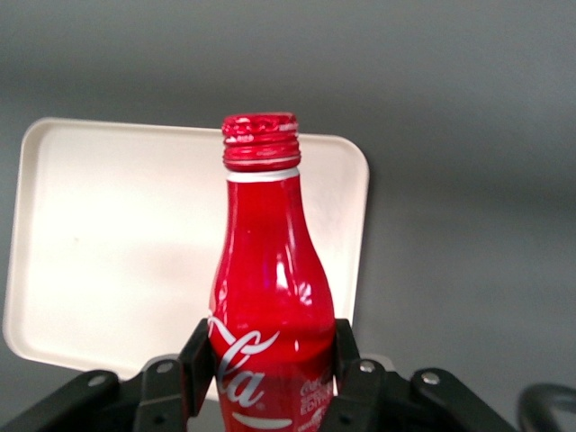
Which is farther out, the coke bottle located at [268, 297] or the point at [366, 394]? the coke bottle located at [268, 297]
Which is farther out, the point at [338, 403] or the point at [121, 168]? the point at [121, 168]
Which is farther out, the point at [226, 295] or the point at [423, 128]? the point at [423, 128]
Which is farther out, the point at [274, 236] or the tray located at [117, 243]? the tray located at [117, 243]
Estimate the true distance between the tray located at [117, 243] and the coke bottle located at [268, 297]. roughly 31.3 cm
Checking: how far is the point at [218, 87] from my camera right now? roughly 36.1 cm
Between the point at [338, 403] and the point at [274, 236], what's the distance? roughly 5.4 cm
